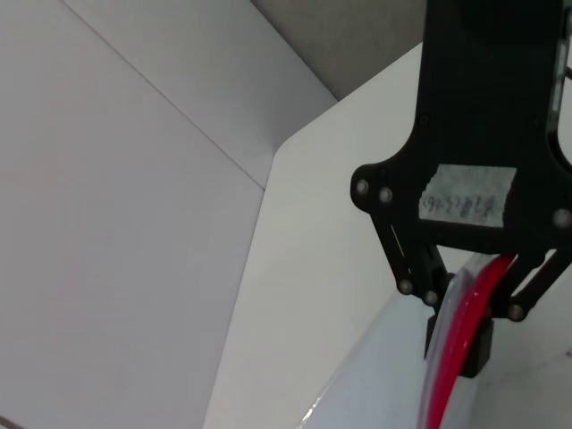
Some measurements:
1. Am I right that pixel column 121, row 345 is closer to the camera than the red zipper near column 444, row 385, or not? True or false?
false
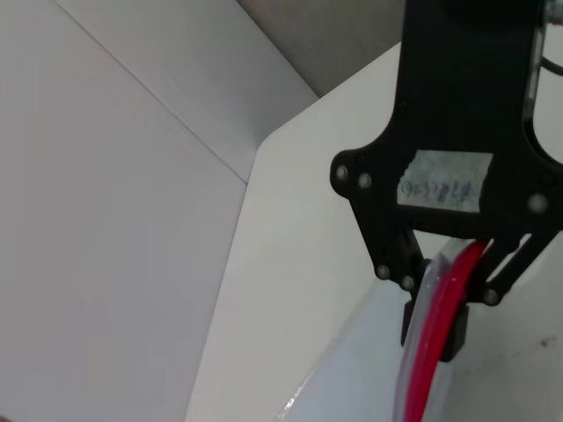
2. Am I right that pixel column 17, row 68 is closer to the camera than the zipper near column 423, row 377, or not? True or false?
false
